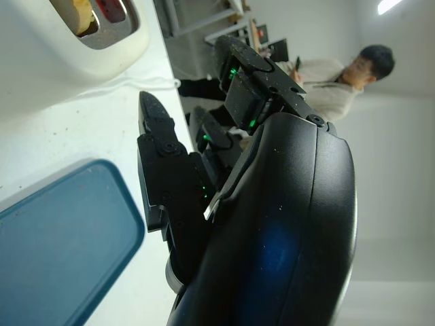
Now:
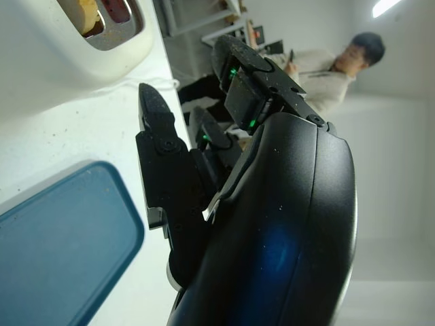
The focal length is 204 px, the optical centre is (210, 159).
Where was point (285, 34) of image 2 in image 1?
[289, 34]
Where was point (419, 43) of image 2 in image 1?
[424, 41]
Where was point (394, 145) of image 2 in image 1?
[400, 144]
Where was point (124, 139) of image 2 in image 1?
[125, 138]
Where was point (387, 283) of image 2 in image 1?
[392, 284]
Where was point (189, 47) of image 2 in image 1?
[192, 47]
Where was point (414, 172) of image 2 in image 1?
[421, 172]
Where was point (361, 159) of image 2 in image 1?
[366, 159]
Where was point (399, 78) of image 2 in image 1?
[405, 76]
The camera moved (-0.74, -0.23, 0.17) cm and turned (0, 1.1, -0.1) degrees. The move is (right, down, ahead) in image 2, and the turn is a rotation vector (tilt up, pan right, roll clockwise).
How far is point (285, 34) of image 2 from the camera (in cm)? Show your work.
Match in image 1: (289, 34)
Lens distortion: small
Corrected for the turn = (289, 34) rotated by (0, -1.1, 0.1) degrees = (285, 35)
Parallax in y = 35 - 34 = 1 px, too small to triangulate
Depth ~ 314.6 cm
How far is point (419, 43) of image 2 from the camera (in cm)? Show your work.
Match in image 1: (424, 41)
Lens distortion: too large to triangulate
Depth ~ 257.6 cm
